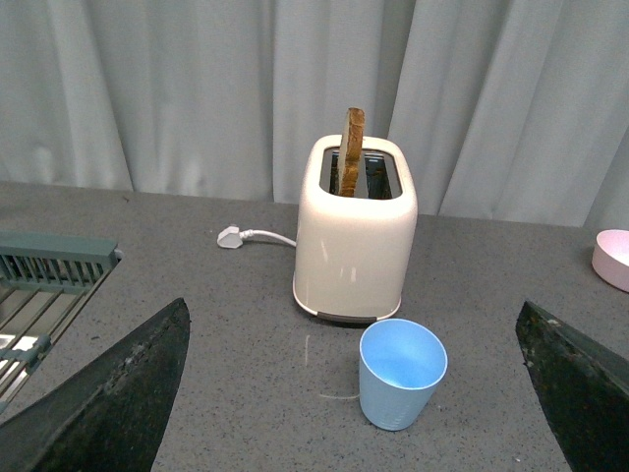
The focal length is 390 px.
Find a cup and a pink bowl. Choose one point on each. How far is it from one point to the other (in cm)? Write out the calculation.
Cup: at (403, 356), depth ~ 38.8 cm
Pink bowl: at (610, 258), depth ~ 56.6 cm
Offset across the image ~ 35.5 cm
Depth offset = 56.6 - 38.8 = 17.8 cm
Total distance = sqrt(offset across the image**2 + depth offset**2) = sqrt(35.5**2 + 17.8**2) = 39.7 cm
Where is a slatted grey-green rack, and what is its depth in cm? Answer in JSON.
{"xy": [51, 272], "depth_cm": 59.9}
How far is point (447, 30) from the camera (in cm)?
55.4
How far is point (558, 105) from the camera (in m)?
0.60
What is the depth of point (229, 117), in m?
0.66
